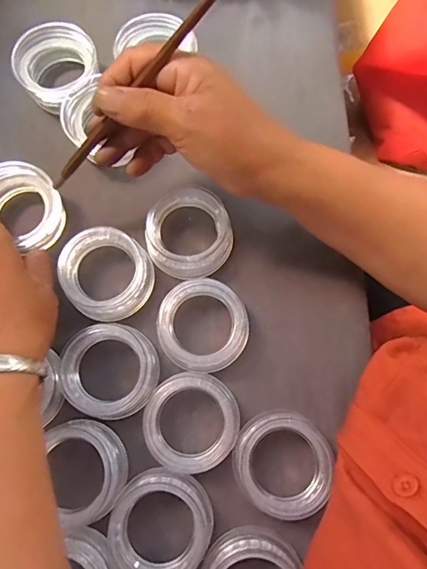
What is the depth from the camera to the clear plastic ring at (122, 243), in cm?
32.9
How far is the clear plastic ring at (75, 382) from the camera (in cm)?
31.3
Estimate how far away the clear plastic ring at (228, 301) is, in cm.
32.5
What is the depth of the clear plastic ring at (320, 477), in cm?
29.7
